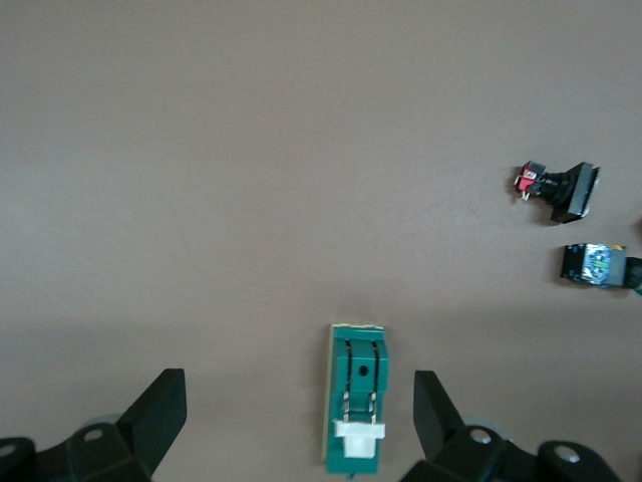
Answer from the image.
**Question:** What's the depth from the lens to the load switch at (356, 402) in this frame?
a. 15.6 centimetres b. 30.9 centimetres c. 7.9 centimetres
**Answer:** b. 30.9 centimetres

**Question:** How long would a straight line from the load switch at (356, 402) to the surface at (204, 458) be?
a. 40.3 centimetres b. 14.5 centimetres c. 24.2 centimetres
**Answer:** b. 14.5 centimetres

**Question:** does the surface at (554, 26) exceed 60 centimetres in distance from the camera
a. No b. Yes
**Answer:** a. No

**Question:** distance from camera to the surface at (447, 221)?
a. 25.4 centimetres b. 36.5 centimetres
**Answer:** b. 36.5 centimetres

